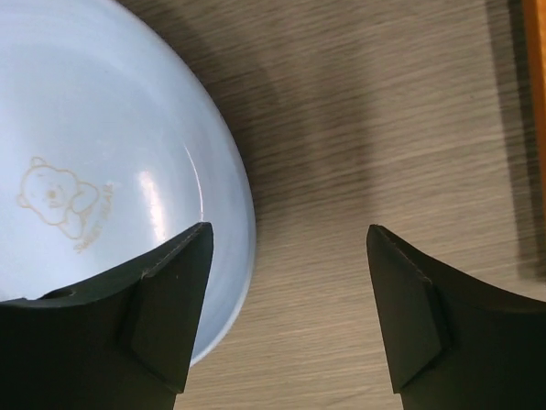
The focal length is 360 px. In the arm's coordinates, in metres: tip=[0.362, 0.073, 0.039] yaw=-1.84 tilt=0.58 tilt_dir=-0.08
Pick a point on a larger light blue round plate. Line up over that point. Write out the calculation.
Larger light blue round plate: pixel (102, 181)
Spot straight below the gripper: (294, 213)
Gap right in the image ≈ -0.089 m
Gap up in the image ≈ 0.016 m
Image right, in the arm's axes = (cos(yaw), sin(yaw)) = (cos(-1.84), sin(-1.84)) = (-0.266, -0.964)
Image up, in the arm's axes = (-sin(yaw), cos(yaw)) = (0.964, -0.266)
Move = gap right × image right + gap up × image up = -0.089 × (-0.266, -0.964) + 0.016 × (0.964, -0.266) = (0.039, 0.082) m
Goal = tip + move = (0.362, 0.073) + (0.039, 0.082) = (0.401, 0.155) m
Length of the move = √(0.039² + 0.082²) = 0.091 m
Lined up before moving (within 0.02 m)? 0.091 ≥ 0.02, so no
